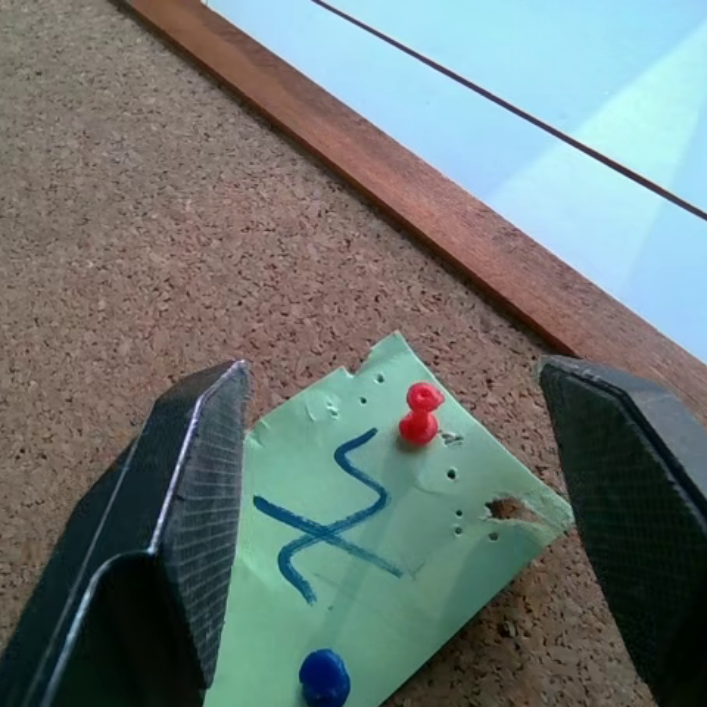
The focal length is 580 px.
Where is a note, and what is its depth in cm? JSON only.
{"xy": [363, 567], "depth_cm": 10.1}
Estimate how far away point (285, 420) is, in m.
0.115
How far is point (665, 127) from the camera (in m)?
0.172
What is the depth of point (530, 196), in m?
0.159
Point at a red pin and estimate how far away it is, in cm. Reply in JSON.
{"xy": [417, 413], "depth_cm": 11.2}
